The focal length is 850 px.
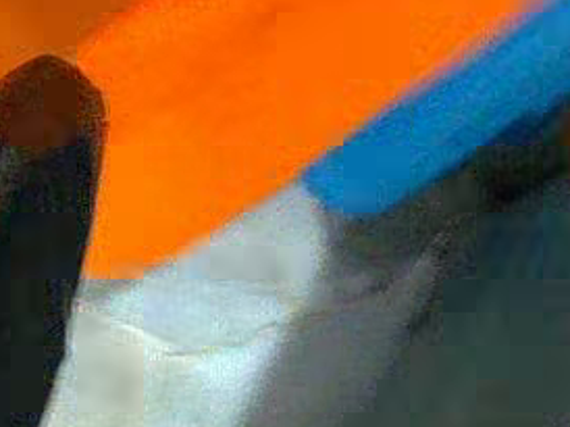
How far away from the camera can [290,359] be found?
0.933 meters

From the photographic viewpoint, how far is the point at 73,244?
0.090m

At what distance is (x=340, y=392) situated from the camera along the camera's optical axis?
0.956 m

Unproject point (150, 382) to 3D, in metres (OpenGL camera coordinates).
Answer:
(-0.130, -0.163, -0.846)

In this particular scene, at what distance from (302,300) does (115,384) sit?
0.234 meters

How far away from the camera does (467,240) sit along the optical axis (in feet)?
3.389

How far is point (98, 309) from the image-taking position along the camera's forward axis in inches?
32.88

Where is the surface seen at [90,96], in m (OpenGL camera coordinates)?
(-0.023, 0.014, -0.098)

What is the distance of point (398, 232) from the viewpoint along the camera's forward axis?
1.057 m

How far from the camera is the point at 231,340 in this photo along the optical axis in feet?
2.960

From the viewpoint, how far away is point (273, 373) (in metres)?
0.919

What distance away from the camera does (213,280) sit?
2.979ft

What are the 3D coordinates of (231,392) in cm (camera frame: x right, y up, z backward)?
(-5.4, -18.1, -88.9)
